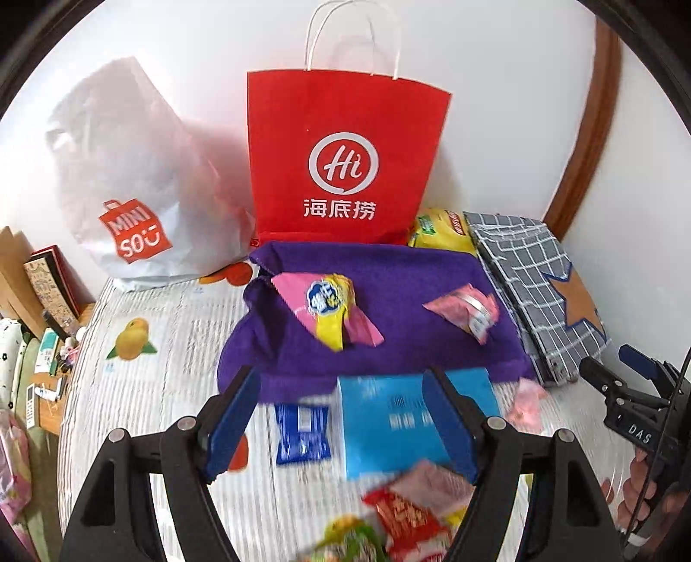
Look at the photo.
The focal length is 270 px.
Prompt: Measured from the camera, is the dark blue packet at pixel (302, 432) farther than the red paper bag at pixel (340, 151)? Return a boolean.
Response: false

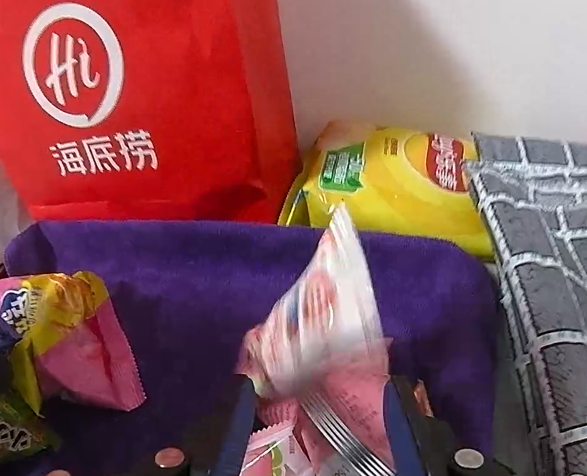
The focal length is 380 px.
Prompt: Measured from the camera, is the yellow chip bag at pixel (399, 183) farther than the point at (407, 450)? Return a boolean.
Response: true

